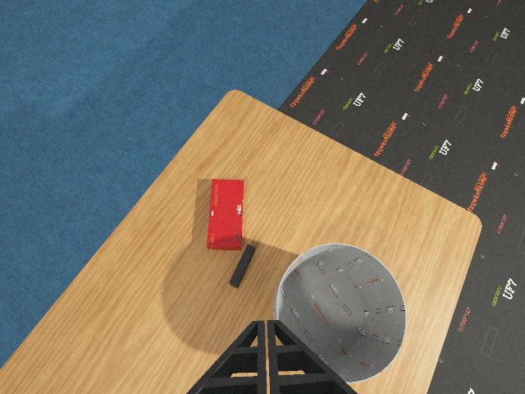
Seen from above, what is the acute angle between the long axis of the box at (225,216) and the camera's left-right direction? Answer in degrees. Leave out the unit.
89
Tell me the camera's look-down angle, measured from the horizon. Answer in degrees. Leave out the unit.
68
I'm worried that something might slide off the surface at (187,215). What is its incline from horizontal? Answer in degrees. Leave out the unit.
0
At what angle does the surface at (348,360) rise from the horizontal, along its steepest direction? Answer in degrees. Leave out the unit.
83
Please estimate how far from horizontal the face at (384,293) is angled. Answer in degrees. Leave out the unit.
88
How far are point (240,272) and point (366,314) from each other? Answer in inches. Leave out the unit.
6.5
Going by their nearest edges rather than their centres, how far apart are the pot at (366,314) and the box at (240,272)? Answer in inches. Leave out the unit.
1.7
